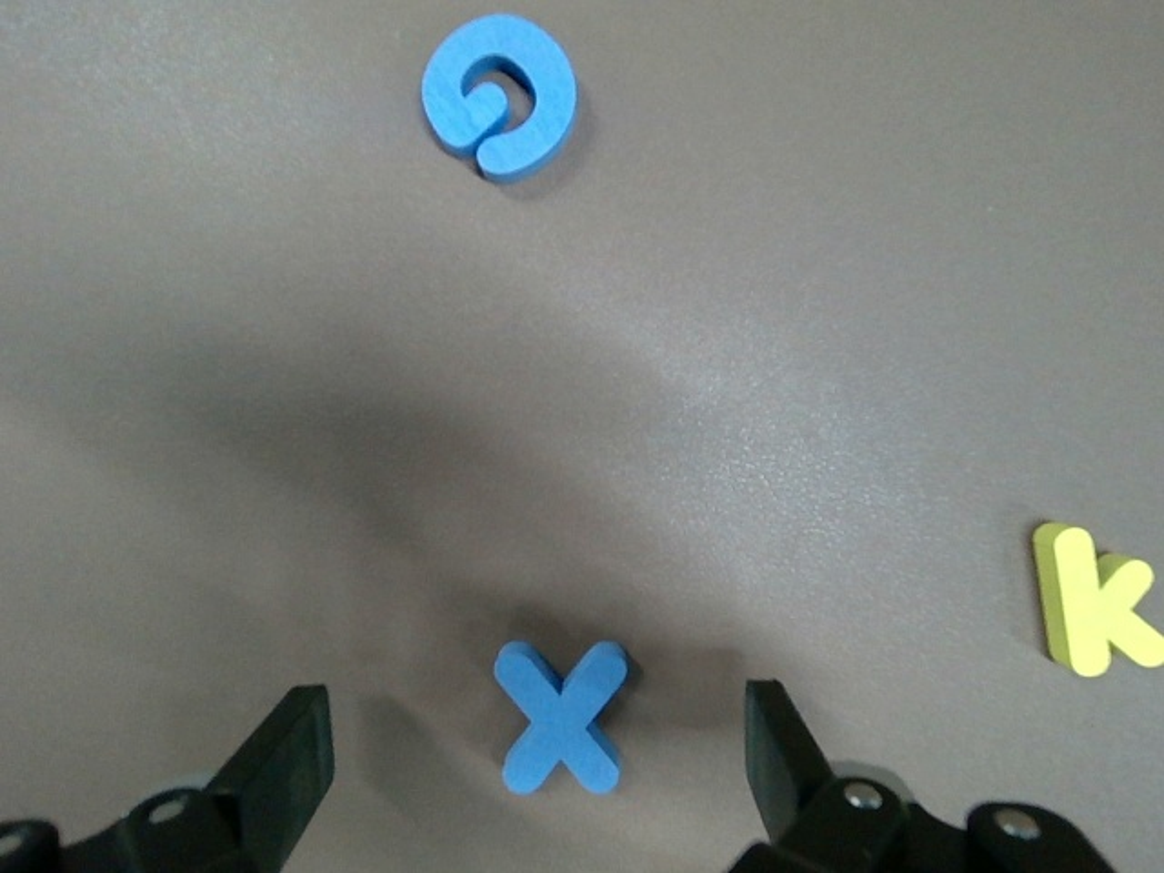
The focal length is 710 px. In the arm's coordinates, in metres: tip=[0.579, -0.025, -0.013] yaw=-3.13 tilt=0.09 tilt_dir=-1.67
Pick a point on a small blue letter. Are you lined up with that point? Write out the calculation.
Small blue letter: at (495, 44)
Where the gripper would land: (539, 695)
Offset right in the picture ≈ -0.006 m
Offset up in the picture ≈ 0.143 m
Picture right, in the arm's axes = (cos(yaw), sin(yaw)) = (cos(-3.13), sin(-3.13)) = (-1.000, -0.012)
Picture up, in the arm's axes = (-sin(yaw), cos(yaw)) = (0.012, -1.000)
Move = offset right × picture right + offset up × picture up = -0.006 × (-1.000, -0.012) + 0.143 × (0.012, -1.000) = (0.008, -0.143) m
Goal = tip + move = (0.579, -0.025) + (0.008, -0.143) = (0.587, -0.168) m
Length of the move = √(0.008² + (-0.143)²) = 0.143 m
Lined up (within 0.02 m)? 0.143 ≥ 0.02, so no
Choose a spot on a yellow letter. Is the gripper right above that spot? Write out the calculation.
Yellow letter: at (1093, 592)
Where the gripper would land: (539, 695)
Offset right in the picture ≈ 0.121 m
Offset up in the picture ≈ 0.026 m
Picture right, in the arm's axes = (cos(yaw), sin(yaw)) = (cos(-3.13), sin(-3.13)) = (-1.000, -0.012)
Picture up, in the arm's axes = (-sin(yaw), cos(yaw)) = (0.012, -1.000)
Move = offset right × picture right + offset up × picture up = 0.121 × (-1.000, -0.012) + 0.026 × (0.012, -1.000) = (-0.121, -0.027) m
Goal = tip + move = (0.579, -0.025) + (-0.121, -0.027) = (0.458, -0.052) m
Length of the move = √((-0.121)² + (-0.027)²) = 0.124 m
Lined up (within 0.02 m)? 0.124 ≥ 0.02, so no
